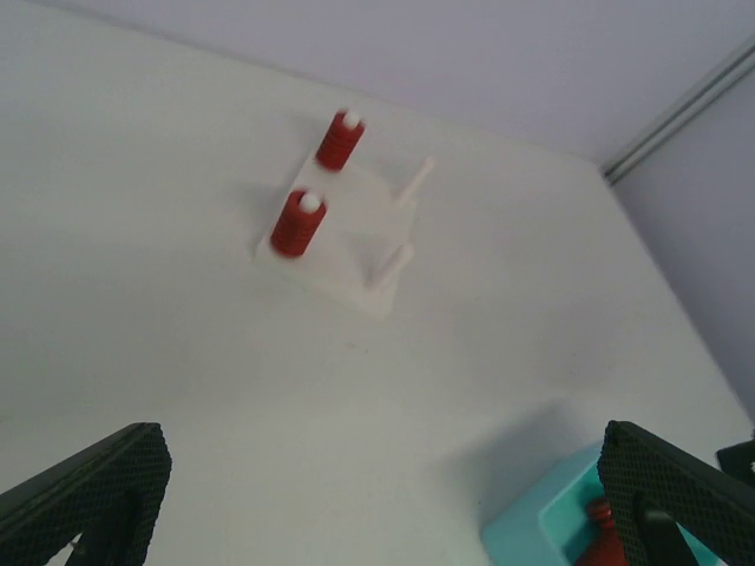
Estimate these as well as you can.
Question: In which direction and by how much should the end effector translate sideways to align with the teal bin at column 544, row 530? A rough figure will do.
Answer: Right by 4 inches

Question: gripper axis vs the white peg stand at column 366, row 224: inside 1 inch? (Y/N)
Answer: N

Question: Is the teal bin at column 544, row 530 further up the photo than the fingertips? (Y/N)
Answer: N

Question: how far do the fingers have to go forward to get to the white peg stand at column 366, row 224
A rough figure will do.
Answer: 13 inches

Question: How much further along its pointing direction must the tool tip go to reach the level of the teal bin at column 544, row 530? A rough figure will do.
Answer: 5 inches

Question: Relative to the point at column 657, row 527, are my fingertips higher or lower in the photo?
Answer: Higher

